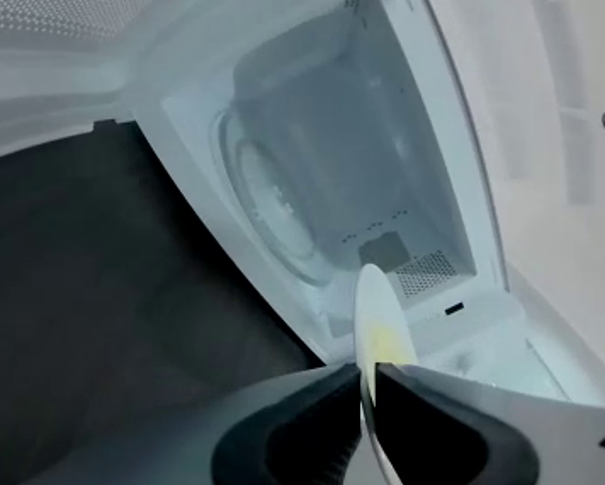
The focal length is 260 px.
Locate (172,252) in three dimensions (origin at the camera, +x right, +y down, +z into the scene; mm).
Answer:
(-109, 8, 215)

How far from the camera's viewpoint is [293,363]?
0.297 metres

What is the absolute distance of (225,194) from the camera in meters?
0.233

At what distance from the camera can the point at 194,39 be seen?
0.149 metres

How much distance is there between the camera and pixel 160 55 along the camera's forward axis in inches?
5.78

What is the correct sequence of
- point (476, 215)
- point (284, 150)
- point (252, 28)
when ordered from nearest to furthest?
point (252, 28) < point (476, 215) < point (284, 150)

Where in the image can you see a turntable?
(274,182)

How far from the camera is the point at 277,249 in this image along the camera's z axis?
271mm

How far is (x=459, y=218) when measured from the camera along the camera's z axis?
20.8 centimetres

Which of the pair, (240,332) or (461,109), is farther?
(240,332)

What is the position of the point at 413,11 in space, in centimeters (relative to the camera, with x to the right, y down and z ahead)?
(6.8, -16.5, 13.3)

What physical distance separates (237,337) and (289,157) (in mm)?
299

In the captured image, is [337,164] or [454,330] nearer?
[454,330]

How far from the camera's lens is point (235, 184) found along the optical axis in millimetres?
250

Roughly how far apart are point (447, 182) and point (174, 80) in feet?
0.786

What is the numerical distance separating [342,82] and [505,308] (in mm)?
400

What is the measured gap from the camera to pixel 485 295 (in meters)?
0.232

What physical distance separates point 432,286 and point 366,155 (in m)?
0.250
